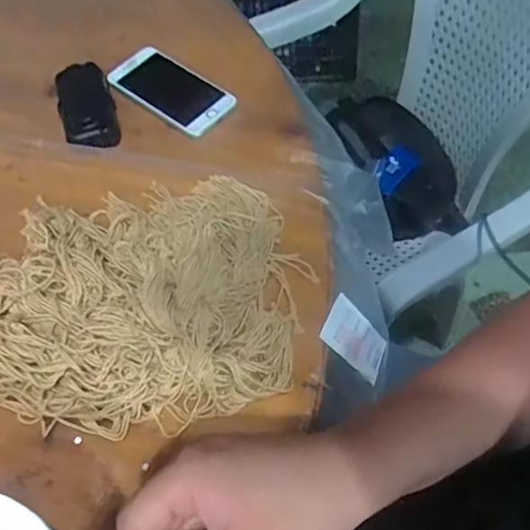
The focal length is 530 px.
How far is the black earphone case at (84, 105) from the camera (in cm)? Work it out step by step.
Edge pixels: (78, 63), (94, 148)
True size across the view: about 8.4 cm
Size in the image = sqrt((94 - 78)^2 + (148 - 63)^2) = 86 px
Depth = focal length * true size / size in the image = 530 * 8.4 / 86 = 51.8 cm
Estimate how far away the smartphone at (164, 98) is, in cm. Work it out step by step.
Edge pixels: (124, 61), (218, 121)
True size across the view: about 11.3 cm
Size in the image = sqrt((218 - 124)^2 + (121 - 61)^2) = 112 px
Depth = focal length * true size / size in the image = 530 * 11.3 / 112 = 53.5 cm
